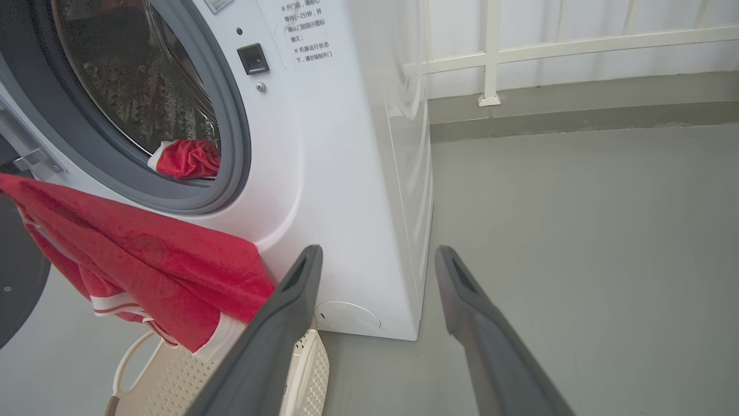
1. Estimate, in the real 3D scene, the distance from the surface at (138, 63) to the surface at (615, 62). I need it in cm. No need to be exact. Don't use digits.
one hundred twenty-one centimetres
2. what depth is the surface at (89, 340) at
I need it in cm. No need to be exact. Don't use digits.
sixty-one centimetres
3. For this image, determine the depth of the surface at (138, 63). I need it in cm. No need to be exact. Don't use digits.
forty-seven centimetres
